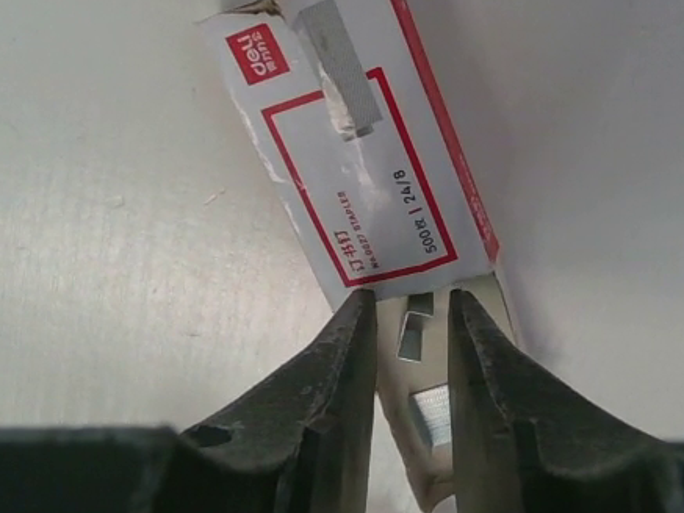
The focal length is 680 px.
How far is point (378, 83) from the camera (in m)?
0.12
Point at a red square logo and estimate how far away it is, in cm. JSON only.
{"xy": [254, 44], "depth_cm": 11.7}
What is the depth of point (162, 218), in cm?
15.4
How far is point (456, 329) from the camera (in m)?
0.12
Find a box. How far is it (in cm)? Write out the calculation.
Position in the image: (318, 50)
Edge pixels: (270, 177), (446, 105)
Span in the image = √((446 - 270)² + (177 - 105)²) = 190 px
Physical span ≈ 3.5 cm
Distance from the camera = focal length × physical span / span in the image = 680 × 3.5 / 190 = 12.5 cm
